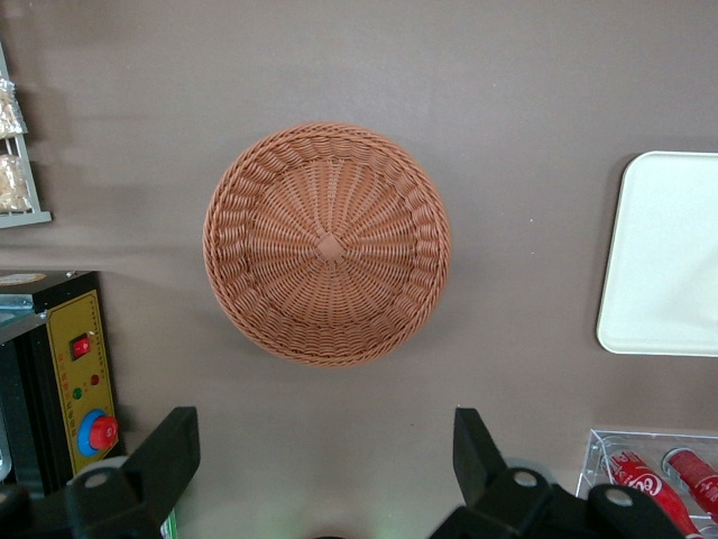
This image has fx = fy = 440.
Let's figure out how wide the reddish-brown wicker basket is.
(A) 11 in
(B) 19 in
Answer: A
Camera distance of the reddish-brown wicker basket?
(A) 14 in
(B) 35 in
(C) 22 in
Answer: C
